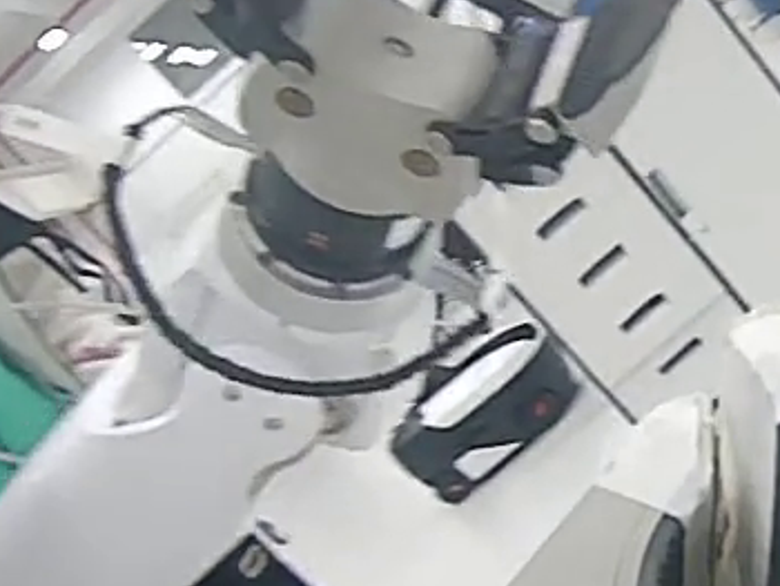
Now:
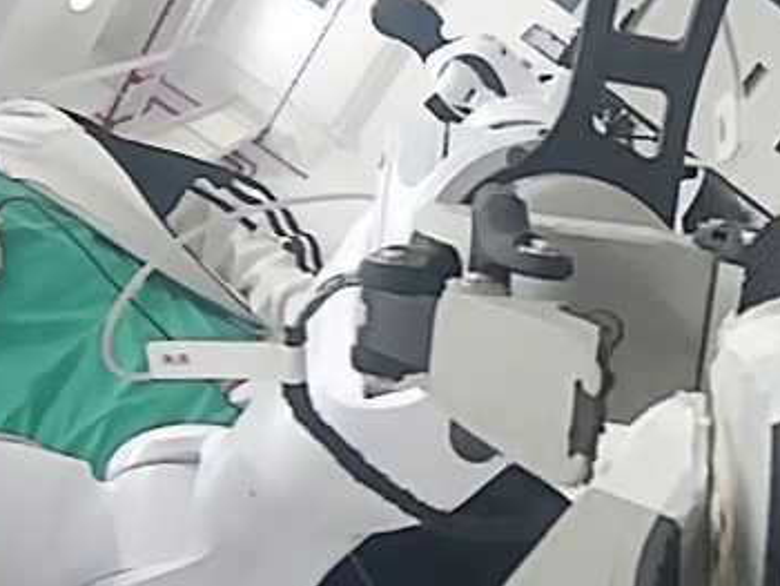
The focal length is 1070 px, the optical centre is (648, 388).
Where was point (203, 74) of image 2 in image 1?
[41, 135]
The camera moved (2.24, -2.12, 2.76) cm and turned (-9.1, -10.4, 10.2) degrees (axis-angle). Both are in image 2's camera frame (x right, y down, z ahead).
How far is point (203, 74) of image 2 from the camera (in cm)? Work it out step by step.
In image 1: (41, 135)
Lens distortion: too large to triangulate
Depth ≈ 637.4 cm
